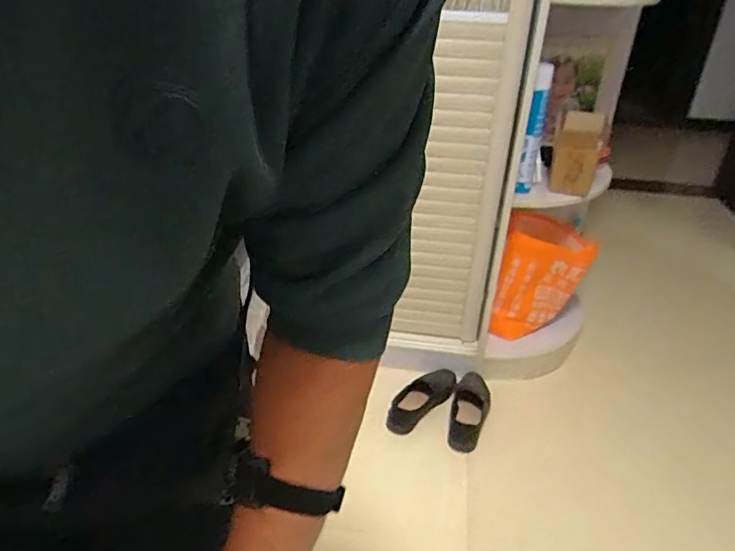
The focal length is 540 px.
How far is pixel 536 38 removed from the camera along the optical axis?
1251mm

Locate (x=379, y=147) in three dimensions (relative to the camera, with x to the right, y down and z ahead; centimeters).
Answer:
(0.7, -6.9, 29.2)

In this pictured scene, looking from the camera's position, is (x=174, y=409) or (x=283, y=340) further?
(x=174, y=409)

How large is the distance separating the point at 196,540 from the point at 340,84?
47.6 centimetres

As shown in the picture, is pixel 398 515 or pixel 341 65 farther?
pixel 398 515

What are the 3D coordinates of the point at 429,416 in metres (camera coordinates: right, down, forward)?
(0.175, 0.398, 1.536)

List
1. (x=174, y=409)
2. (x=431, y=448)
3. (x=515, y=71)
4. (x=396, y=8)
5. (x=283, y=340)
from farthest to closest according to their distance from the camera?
(x=431, y=448) → (x=515, y=71) → (x=174, y=409) → (x=283, y=340) → (x=396, y=8)

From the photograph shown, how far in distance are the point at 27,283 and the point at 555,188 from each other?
5.279ft

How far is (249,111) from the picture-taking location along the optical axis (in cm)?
21.5

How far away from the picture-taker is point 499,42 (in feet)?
4.246

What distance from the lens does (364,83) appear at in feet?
0.812

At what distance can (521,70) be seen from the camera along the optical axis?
51.09 inches

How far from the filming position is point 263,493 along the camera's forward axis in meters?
0.406

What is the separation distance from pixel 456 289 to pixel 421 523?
2.132 feet

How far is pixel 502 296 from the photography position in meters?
1.748

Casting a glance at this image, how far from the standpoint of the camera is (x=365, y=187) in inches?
11.98

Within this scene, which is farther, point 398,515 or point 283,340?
point 398,515

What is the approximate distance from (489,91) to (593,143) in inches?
15.39

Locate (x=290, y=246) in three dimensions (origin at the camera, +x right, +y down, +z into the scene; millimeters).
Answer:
(-45, -17, 317)

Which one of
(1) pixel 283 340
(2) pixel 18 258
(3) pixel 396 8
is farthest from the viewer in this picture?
(1) pixel 283 340

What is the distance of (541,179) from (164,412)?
4.293 ft

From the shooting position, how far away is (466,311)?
1619mm

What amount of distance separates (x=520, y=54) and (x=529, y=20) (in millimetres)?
73
